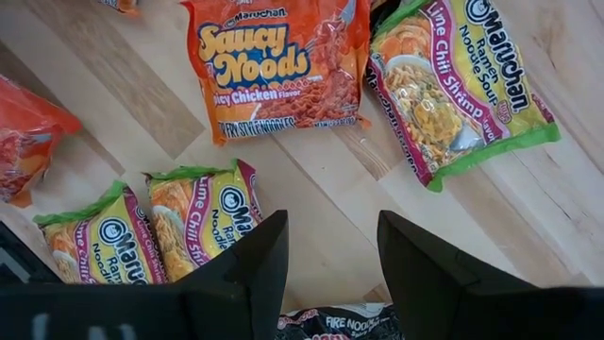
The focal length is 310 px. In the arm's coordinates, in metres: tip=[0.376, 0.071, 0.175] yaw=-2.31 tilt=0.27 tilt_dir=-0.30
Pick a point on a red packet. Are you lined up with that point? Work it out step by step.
Red packet: at (278, 60)
Spot straight below the gripper: (339, 169)
Error right in the picture ≈ -0.046 m
Error up in the picture ≈ 0.088 m
Picture right, in the arm's axes = (cos(yaw), sin(yaw)) = (cos(-2.31), sin(-2.31)) = (-0.674, -0.739)
Picture up, in the arm's axes = (-sin(yaw), cos(yaw)) = (0.739, -0.674)
Move = error right × picture right + error up × picture up = -0.046 × (-0.674, -0.739) + 0.088 × (0.739, -0.674) = (0.096, -0.025) m
Goal = tip + move = (0.376, 0.071) + (0.096, -0.025) = (0.472, 0.046) m
Distance to move = √(0.096² + (-0.025)²) = 0.099 m
Lined up (within 0.02 m)? 0.099 ≥ 0.02, so no
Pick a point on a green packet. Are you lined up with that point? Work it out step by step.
Green packet: at (453, 79)
Spot straight below the gripper: (339, 169)
Error right in the picture ≈ 0.090 m
Error up in the picture ≈ 0.075 m
Picture right, in the arm's axes = (cos(yaw), sin(yaw)) = (cos(-2.31), sin(-2.31)) = (-0.674, -0.739)
Picture up, in the arm's axes = (-sin(yaw), cos(yaw)) = (0.739, -0.674)
Move = error right × picture right + error up × picture up = 0.090 × (-0.674, -0.739) + 0.075 × (0.739, -0.674) = (-0.005, -0.117) m
Goal = tip + move = (0.376, 0.071) + (-0.005, -0.117) = (0.371, -0.046) m
Distance to move = √((-0.005)² + (-0.117)²) = 0.117 m
Lined up (within 0.02 m)? 0.117 ≥ 0.02, so no
